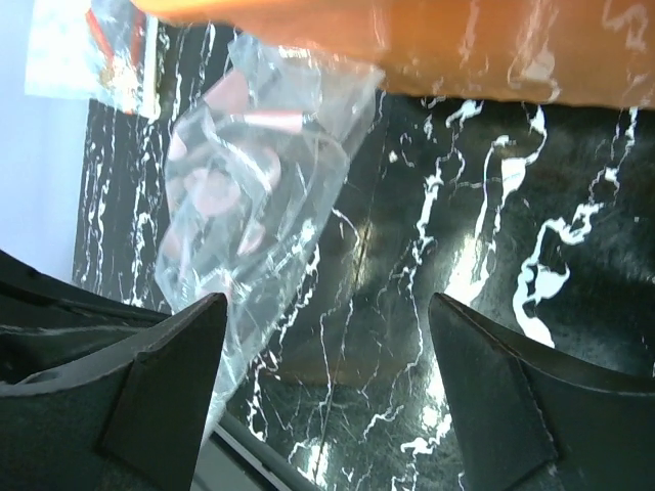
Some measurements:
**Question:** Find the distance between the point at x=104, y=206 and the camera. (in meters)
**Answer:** 0.593 m

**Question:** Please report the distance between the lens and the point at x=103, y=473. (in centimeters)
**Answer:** 7.1 cm

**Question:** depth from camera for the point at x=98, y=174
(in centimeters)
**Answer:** 61.3 cm

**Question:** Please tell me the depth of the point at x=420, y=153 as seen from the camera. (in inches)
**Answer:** 10.1 in

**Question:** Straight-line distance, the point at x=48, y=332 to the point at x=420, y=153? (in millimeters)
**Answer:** 228 mm

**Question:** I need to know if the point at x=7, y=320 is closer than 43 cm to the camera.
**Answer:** yes

